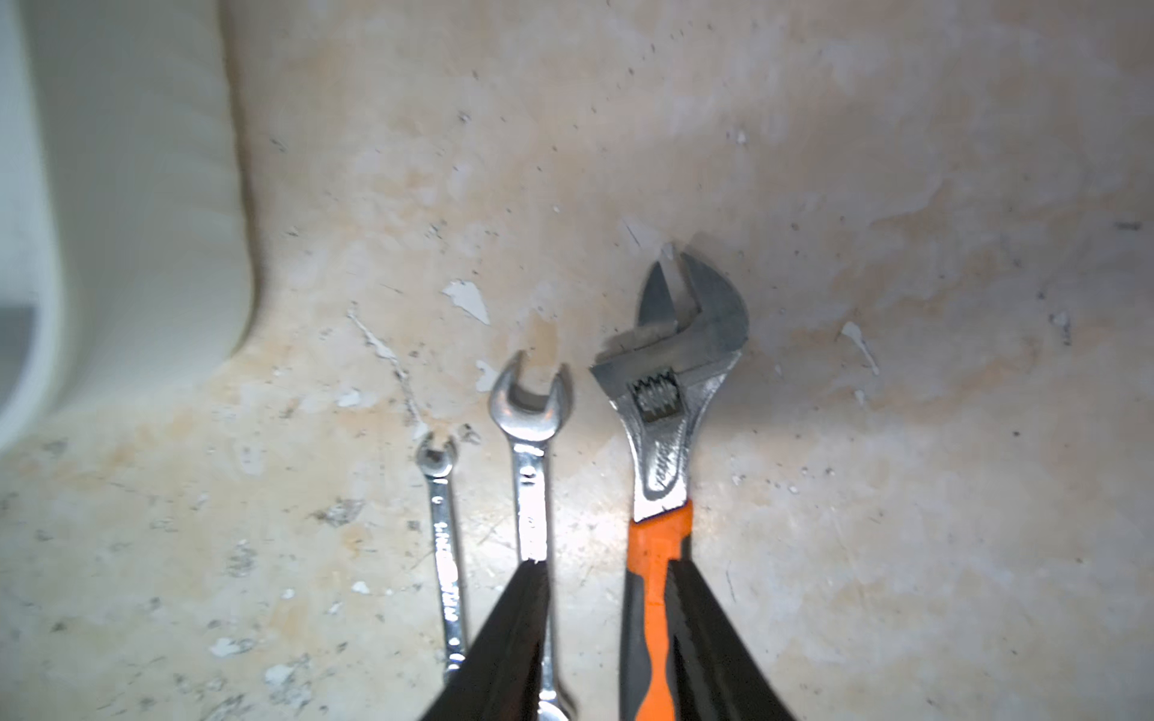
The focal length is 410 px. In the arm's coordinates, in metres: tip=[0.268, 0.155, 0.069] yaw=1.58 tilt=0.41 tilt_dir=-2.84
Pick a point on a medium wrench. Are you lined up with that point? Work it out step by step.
Medium wrench: at (531, 474)
Going straight down, the gripper lands at: (604, 484)
Error right in the image: about -0.029 m
Error up in the image: about 0.002 m
Image right, in the arm's axes = (cos(yaw), sin(yaw)) = (cos(1.58), sin(1.58)) = (-0.009, 1.000)
Image up, in the arm's axes = (-sin(yaw), cos(yaw)) = (-1.000, -0.009)
Move = error right * image right + error up * image up = -0.029 * (-0.009, 1.000) + 0.002 * (-1.000, -0.009) = (-0.002, -0.029) m
Goal = tip + move = (0.268, 0.155) + (-0.002, -0.029) = (0.266, 0.126) m
Length of the move = sqrt((-0.002)^2 + (-0.029)^2) = 0.029 m
Lined up (within 0.02 m)? 0.029 >= 0.02, so no
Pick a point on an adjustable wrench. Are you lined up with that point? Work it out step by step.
Adjustable wrench: at (675, 399)
Going straight down, the gripper lands at: (604, 484)
Error right in the image: about 0.025 m
Error up in the image: about 0.033 m
Image right, in the arm's axes = (cos(yaw), sin(yaw)) = (cos(1.58), sin(1.58)) = (-0.009, 1.000)
Image up, in the arm's axes = (-sin(yaw), cos(yaw)) = (-1.000, -0.009)
Move = error right * image right + error up * image up = 0.025 * (-0.009, 1.000) + 0.033 * (-1.000, -0.009) = (-0.033, 0.025) m
Goal = tip + move = (0.268, 0.155) + (-0.033, 0.025) = (0.235, 0.180) m
Length of the move = sqrt((-0.033)^2 + 0.025^2) = 0.041 m
Lined up (within 0.02 m)? 0.041 >= 0.02, so no
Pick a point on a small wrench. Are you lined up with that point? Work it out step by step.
Small wrench: at (445, 532)
Going straight down, the gripper lands at: (604, 484)
Error right in the image: about -0.065 m
Error up in the image: about -0.021 m
Image right, in the arm's axes = (cos(yaw), sin(yaw)) = (cos(1.58), sin(1.58)) = (-0.009, 1.000)
Image up, in the arm's axes = (-sin(yaw), cos(yaw)) = (-1.000, -0.009)
Move = error right * image right + error up * image up = -0.065 * (-0.009, 1.000) + (-0.021) * (-1.000, -0.009) = (0.022, -0.065) m
Goal = tip + move = (0.268, 0.155) + (0.022, -0.065) = (0.290, 0.090) m
Length of the move = sqrt(0.022^2 + (-0.065)^2) = 0.069 m
Lined up (within 0.02 m)? 0.069 >= 0.02, so no
